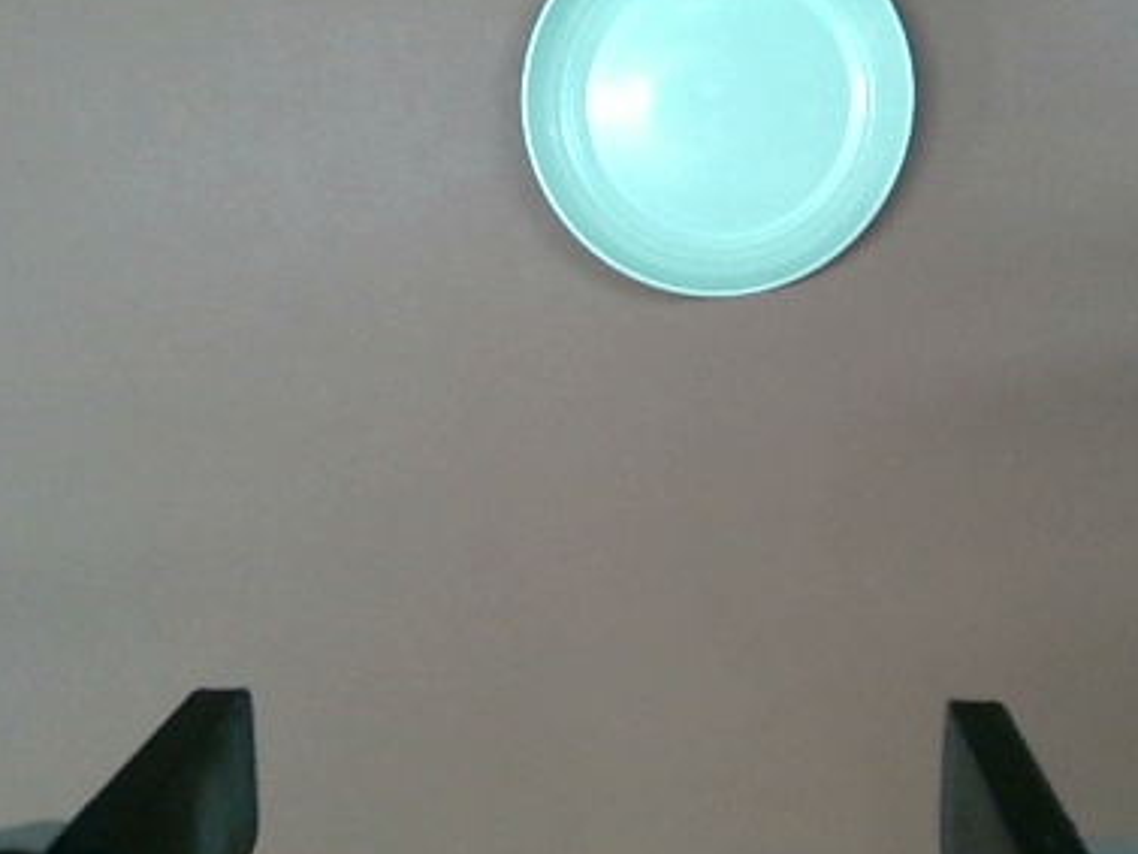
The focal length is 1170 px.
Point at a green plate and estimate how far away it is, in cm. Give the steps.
Position in the image: (722, 95)
Endpoints: (520, 99), (916, 99)
Size in pixels = 916 - 520 = 396 px
True size ≈ 20.2 cm
Depth = focal length · true size / size in pixels = 1170 · 20.2 / 396 = 59.7 cm
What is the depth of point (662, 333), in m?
0.64
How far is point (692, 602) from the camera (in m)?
0.66
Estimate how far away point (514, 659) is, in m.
0.67
